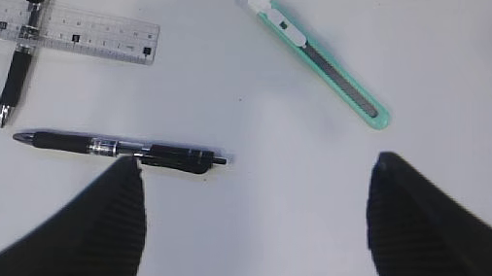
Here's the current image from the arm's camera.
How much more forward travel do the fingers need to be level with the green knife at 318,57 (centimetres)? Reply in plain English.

Along the gripper's pointing direction, the green knife at 318,57 lies ahead of the fingertips by 19.9 cm.

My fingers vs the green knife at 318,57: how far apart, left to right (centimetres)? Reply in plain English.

The sideways correction needed to align the end effector with the green knife at 318,57 is 4.8 cm right.

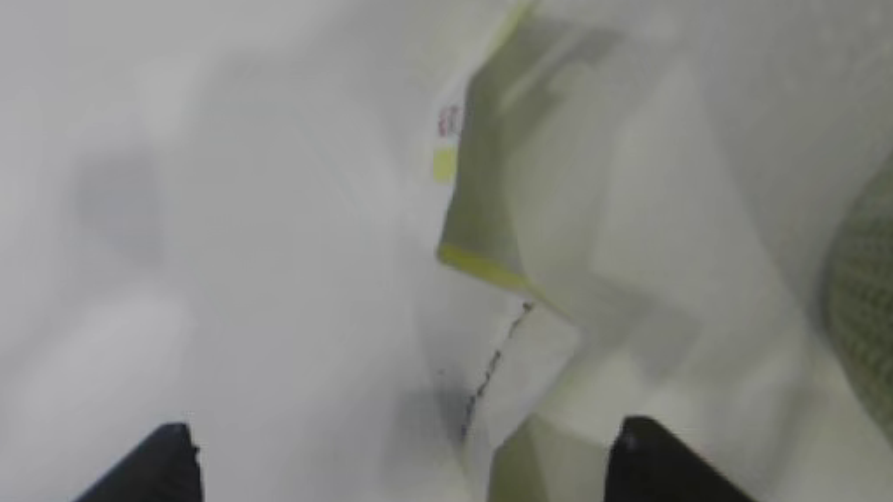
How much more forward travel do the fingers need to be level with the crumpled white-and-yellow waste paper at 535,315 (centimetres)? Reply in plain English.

Along the gripper's pointing direction, the crumpled white-and-yellow waste paper at 535,315 lies ahead of the fingertips by 4.2 cm.

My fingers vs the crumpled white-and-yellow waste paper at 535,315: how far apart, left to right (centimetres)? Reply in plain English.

The sideways correction needed to align the end effector with the crumpled white-and-yellow waste paper at 535,315 is 2.6 cm right.

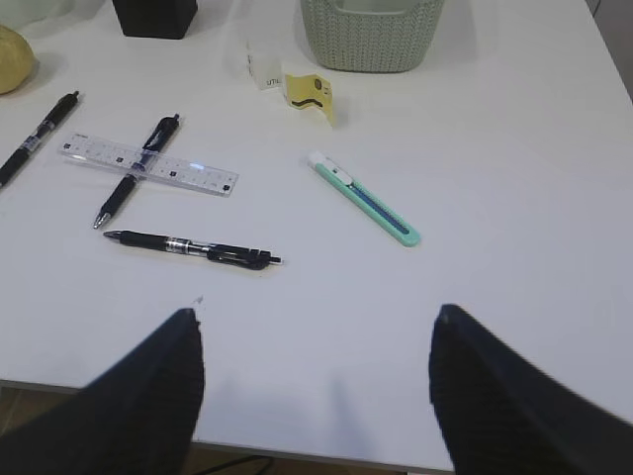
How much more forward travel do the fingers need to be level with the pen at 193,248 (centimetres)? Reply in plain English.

Along the gripper's pointing direction, the pen at 193,248 lies ahead of the fingertips by 24.6 cm.

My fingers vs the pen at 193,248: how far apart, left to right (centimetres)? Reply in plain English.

The sideways correction needed to align the end effector with the pen at 193,248 is 9.2 cm left.

